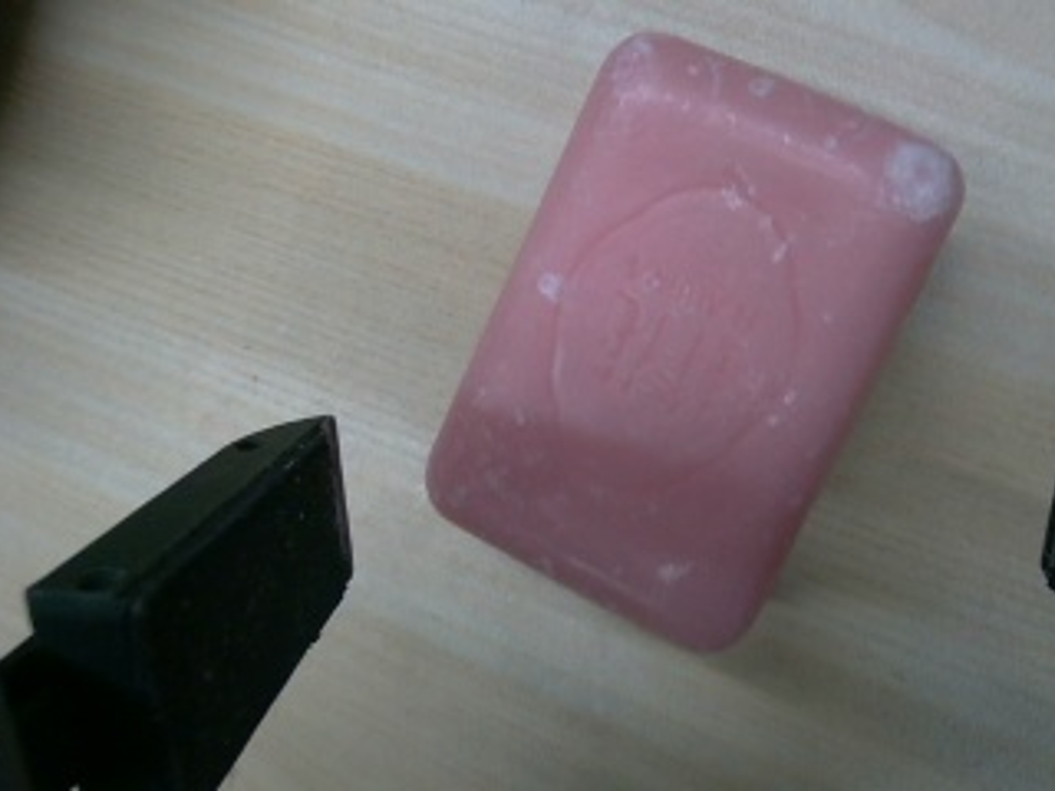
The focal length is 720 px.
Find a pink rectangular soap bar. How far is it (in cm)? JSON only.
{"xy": [750, 209], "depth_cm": 9.2}
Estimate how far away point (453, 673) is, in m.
0.135
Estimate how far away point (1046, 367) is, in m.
0.114
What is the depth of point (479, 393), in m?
0.101
